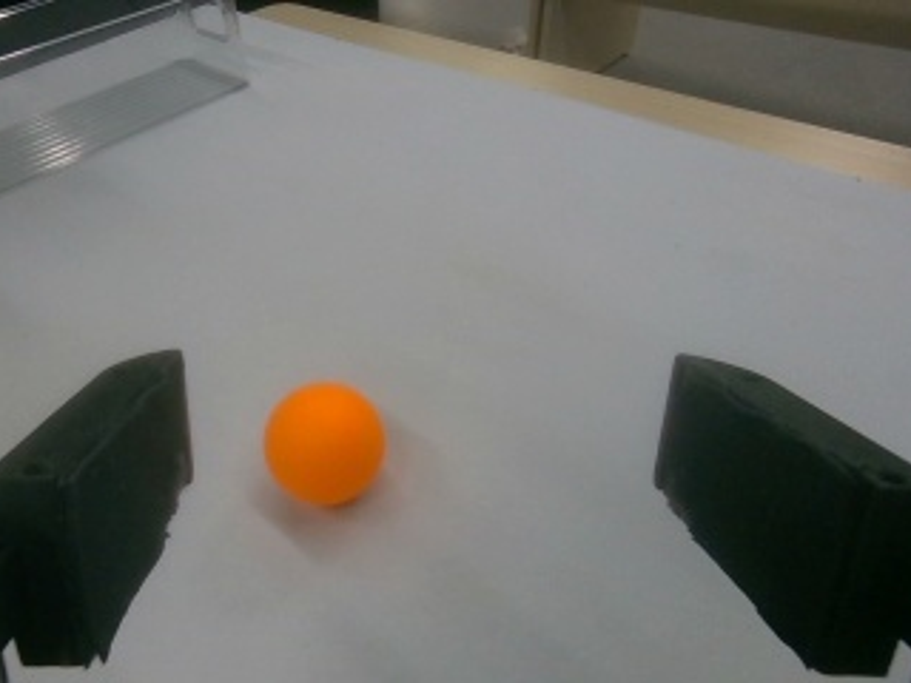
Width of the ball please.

3.8 cm.

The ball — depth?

19.1 cm.

